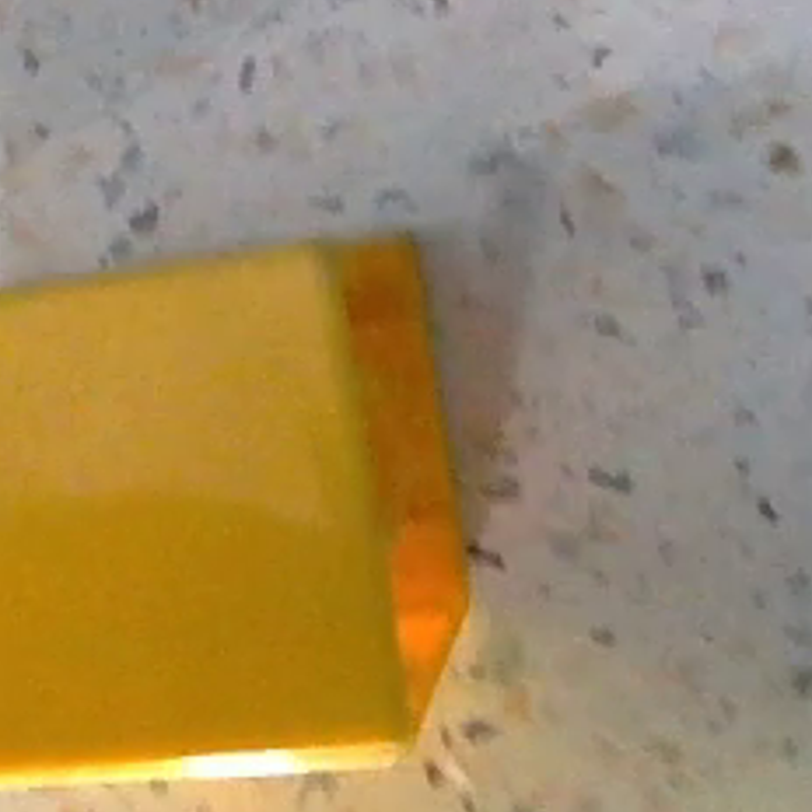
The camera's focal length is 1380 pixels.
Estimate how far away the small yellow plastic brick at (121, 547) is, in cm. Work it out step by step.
Actual span ≈ 3.2 cm
Opposite edges: (81, 281), (157, 776)
Span in pixels = √((157 − 81)² + (776 − 281)²) = 501 px
Depth = focal length × actual span ÷ span in pixels = 1380 × 3.2 ÷ 501 = 8.8 cm
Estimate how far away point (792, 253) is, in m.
0.106
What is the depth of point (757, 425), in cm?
10.7
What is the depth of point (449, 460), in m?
0.112
